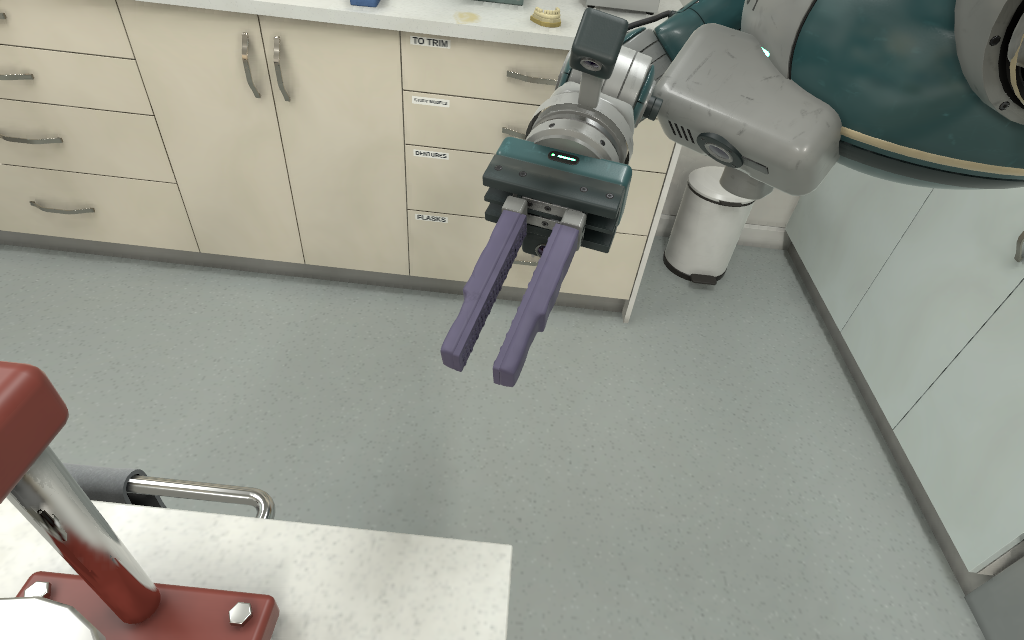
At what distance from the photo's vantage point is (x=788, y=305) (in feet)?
7.04

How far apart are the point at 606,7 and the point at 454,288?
3.227ft

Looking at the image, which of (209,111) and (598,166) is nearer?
(598,166)

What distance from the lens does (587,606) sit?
126.3cm

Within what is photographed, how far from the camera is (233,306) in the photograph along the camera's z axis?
6.151 ft

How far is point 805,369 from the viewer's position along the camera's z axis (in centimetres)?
189.3

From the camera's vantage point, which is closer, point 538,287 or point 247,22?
point 538,287

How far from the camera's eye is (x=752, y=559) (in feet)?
4.53

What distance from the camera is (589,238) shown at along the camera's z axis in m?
0.34

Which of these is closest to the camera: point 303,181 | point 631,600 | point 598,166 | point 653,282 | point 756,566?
point 598,166

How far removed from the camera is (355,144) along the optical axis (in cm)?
160.9

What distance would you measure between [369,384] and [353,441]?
20.3 centimetres

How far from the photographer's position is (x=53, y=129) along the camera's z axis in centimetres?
163.9

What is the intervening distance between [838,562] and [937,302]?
0.71m

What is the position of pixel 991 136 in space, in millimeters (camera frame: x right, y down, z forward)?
(285, -109, 339)

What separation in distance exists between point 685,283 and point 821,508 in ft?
3.11

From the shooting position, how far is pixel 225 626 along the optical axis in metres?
0.34

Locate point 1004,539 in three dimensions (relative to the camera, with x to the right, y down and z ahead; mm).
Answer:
(1044, 465, 1211)

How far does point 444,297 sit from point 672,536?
106.3cm

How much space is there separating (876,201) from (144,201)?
2.28m

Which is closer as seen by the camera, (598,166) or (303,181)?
(598,166)

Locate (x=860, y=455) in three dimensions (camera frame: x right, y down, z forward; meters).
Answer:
(1.004, 0.390, 1.645)

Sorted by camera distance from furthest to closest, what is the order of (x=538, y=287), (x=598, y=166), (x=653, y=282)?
(x=653, y=282), (x=598, y=166), (x=538, y=287)
